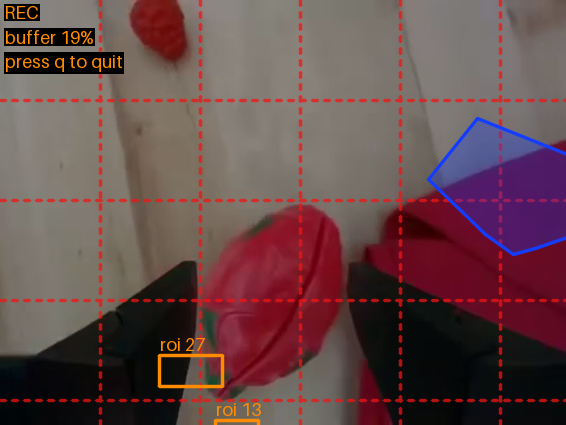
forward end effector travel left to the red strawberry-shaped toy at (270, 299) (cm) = 0.6
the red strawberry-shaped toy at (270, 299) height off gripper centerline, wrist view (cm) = 0.9 down
